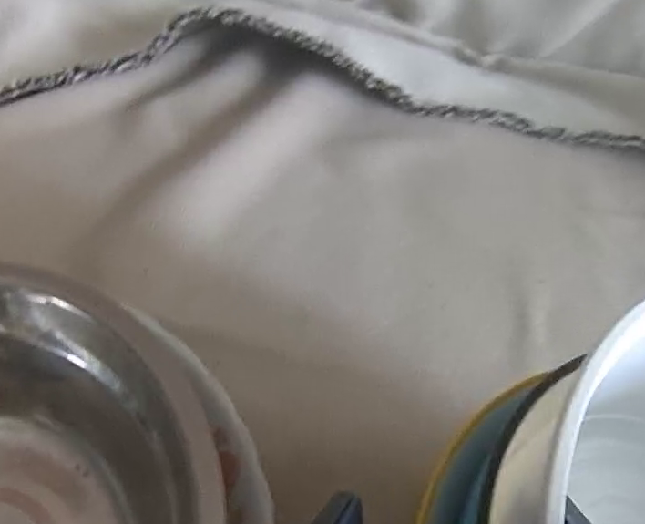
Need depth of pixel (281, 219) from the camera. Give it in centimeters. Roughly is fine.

33

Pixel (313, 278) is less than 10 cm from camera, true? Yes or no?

No.

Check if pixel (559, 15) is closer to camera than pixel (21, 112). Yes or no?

No.

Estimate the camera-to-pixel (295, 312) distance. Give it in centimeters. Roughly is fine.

29

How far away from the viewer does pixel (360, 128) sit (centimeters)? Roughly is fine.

38

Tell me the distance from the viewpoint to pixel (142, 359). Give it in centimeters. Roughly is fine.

20

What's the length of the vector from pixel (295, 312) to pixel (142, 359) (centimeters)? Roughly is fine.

10

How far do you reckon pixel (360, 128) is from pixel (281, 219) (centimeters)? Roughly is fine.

9

